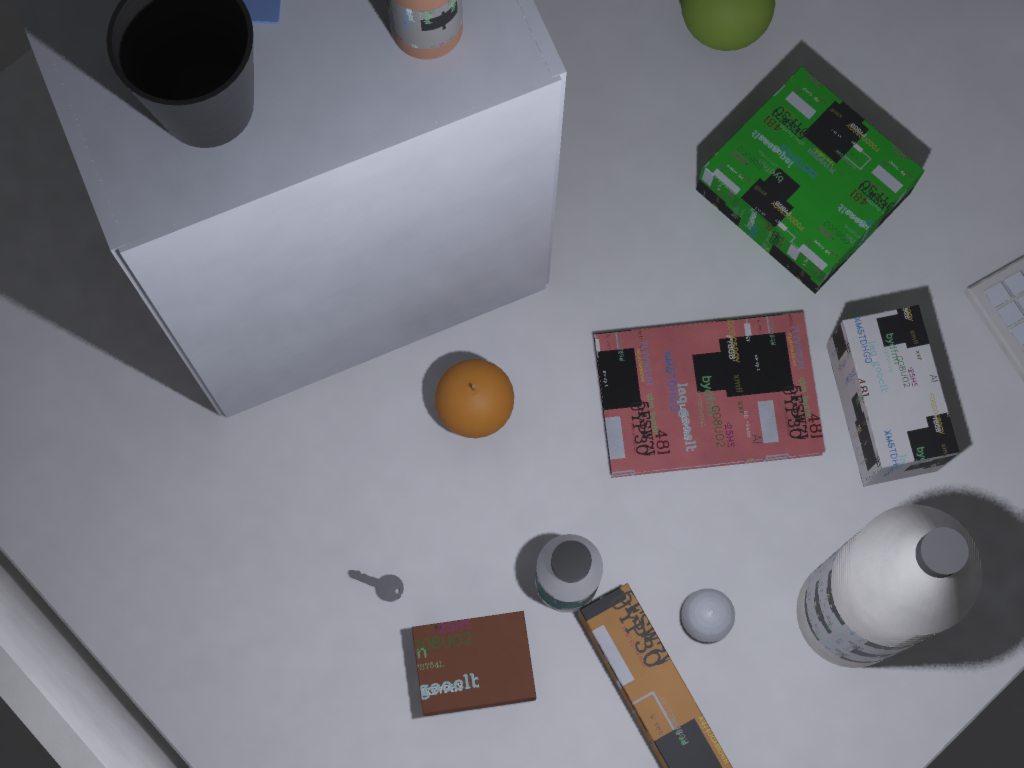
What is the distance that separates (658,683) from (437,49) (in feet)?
1.805

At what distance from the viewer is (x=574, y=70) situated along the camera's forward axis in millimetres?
1545

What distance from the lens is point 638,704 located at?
137.8 centimetres

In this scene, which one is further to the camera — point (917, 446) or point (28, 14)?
point (917, 446)

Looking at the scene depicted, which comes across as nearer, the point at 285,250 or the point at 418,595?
the point at 285,250

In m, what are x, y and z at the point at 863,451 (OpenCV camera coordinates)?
(0.280, 0.054, 1.431)

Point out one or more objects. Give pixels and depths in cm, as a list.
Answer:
- bottle (568, 573): 132.8 cm

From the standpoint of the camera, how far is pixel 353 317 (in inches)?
53.37

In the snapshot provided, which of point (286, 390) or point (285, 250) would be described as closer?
point (285, 250)

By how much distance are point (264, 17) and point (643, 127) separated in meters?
0.512

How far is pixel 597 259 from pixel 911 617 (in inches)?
17.86

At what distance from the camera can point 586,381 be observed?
147.7 cm

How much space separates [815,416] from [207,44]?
24.50 inches

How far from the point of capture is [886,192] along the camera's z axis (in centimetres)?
146.0

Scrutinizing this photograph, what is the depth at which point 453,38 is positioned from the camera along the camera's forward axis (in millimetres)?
1078

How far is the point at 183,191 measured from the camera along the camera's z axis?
106.7cm

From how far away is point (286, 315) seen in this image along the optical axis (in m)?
1.287

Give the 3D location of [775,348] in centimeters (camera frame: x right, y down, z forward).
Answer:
(21.5, -2.9, 147.1)
